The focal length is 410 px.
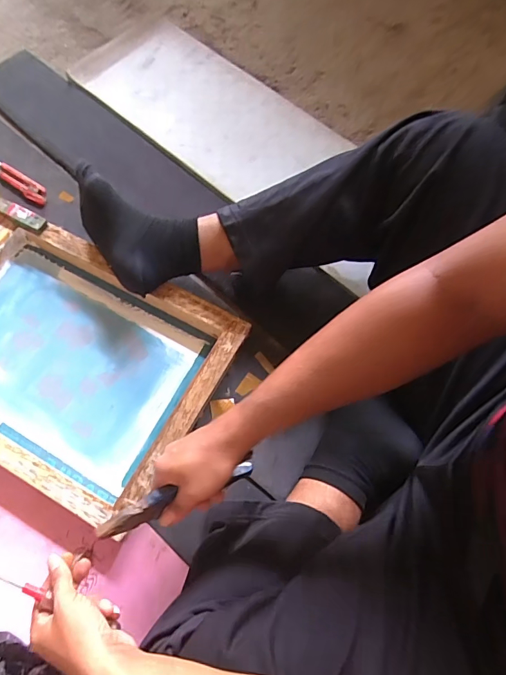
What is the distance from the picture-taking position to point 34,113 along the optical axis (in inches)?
33.04

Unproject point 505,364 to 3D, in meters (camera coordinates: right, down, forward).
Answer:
(0.275, 0.038, 0.529)

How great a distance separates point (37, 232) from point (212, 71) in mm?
519

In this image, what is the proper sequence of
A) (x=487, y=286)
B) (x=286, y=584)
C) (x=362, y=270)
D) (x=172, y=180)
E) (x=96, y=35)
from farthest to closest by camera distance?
(x=96, y=35), (x=172, y=180), (x=362, y=270), (x=286, y=584), (x=487, y=286)

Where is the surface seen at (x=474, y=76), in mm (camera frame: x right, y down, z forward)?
(457, -555, 1074)

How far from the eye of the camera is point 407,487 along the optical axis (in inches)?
19.65

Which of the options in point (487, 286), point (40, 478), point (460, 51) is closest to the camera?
point (487, 286)

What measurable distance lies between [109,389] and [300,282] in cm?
34.8

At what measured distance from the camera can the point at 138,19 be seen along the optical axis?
3.167 feet

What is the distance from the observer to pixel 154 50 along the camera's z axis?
0.914m

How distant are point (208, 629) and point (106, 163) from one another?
0.853 m

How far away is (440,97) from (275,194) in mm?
602

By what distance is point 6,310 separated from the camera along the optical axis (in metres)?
0.637

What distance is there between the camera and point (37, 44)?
918mm

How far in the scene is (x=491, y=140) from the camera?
57.8cm

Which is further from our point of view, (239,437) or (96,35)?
(96,35)

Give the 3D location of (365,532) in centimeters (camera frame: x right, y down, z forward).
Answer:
(12.3, 23.0, 48.6)

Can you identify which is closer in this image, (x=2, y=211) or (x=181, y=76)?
(x=2, y=211)

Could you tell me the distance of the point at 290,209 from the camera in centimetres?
62.0

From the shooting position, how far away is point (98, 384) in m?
0.606

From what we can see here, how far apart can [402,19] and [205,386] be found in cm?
98.7

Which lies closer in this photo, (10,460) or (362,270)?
(10,460)

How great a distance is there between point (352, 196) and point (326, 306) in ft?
0.559
